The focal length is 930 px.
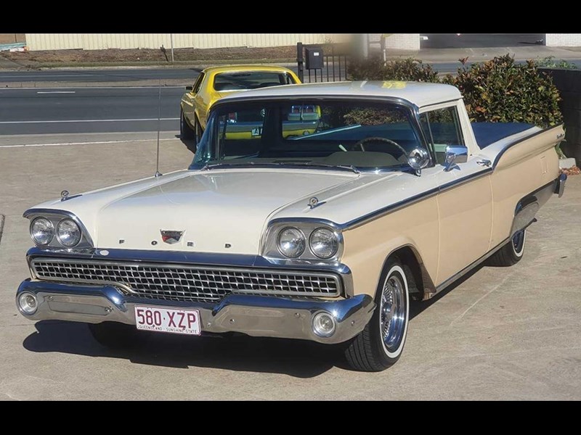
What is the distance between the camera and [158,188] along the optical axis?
18.9 ft

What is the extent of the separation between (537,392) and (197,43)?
42.0 meters

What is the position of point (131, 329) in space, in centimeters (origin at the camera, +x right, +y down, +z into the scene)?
(-101, 71, 586)

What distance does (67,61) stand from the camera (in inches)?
1596

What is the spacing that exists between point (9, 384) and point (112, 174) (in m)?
7.60

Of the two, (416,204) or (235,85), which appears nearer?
(416,204)

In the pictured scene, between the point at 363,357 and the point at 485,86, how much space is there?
731 cm

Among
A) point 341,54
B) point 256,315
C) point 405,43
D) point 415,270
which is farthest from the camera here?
point 405,43

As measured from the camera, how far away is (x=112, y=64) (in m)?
38.6

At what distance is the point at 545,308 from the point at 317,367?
75.2 inches

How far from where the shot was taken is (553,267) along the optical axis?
7516 millimetres

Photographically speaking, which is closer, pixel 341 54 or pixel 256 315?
pixel 256 315

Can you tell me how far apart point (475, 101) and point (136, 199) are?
726cm

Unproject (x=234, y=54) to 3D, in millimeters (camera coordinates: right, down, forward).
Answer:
(-2517, -7291, 41469)

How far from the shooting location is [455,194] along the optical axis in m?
6.05

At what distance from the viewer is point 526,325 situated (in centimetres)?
602

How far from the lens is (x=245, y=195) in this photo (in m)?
5.25

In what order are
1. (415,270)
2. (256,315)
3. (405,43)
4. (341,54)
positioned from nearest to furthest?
(256,315), (415,270), (341,54), (405,43)

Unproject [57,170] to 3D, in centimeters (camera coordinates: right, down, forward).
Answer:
(-329, -67, 1306)

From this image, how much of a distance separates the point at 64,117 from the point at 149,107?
7.83 ft

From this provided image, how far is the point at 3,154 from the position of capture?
14.4 m

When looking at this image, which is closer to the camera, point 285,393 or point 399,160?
point 285,393

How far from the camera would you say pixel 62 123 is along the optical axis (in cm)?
1927
